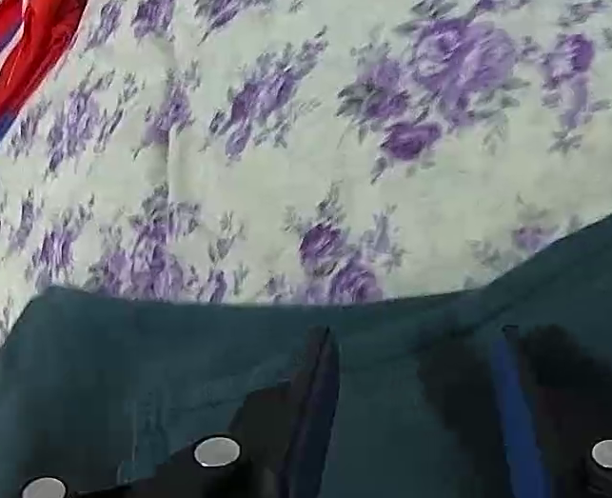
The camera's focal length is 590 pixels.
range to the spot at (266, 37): 27 cm
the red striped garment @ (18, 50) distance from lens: 50 cm
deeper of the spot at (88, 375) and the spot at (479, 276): the spot at (88, 375)
